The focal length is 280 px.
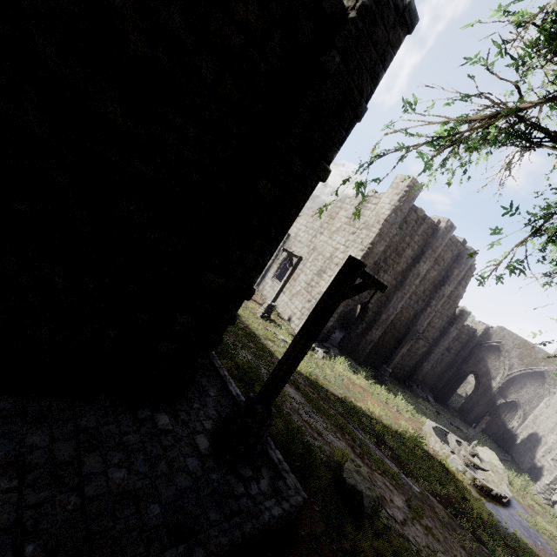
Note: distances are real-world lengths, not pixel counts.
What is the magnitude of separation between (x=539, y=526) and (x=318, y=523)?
13372 millimetres

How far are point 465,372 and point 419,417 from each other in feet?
47.7

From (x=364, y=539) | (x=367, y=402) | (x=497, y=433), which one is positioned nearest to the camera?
(x=364, y=539)

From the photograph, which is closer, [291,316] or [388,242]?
[388,242]

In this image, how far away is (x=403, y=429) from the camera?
13.1 m

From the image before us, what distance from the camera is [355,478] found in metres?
8.22

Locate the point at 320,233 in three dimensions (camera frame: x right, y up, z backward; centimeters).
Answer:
(339, 360, -2236)

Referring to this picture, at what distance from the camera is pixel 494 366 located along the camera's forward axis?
2773 centimetres

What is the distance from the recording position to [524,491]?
16141 mm

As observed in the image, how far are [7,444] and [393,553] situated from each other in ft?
27.6

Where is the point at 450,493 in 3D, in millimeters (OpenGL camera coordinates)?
(6697, -8359, -10852)

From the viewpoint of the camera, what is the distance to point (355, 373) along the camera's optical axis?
1875 centimetres

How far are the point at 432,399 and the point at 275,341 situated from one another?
20.3 metres

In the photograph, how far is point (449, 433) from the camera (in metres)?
15.1

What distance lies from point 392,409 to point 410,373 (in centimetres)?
1204

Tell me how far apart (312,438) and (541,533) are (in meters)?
12.1

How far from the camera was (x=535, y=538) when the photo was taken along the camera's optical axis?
11320 mm

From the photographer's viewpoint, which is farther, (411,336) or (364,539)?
(411,336)

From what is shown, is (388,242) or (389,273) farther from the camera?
(389,273)

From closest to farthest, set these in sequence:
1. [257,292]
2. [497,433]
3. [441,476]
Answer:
[441,476], [257,292], [497,433]

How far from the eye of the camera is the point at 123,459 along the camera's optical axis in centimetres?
459

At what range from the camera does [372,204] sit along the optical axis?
1892 centimetres

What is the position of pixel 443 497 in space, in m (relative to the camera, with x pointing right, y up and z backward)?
(6.13, -8.13, -10.34)
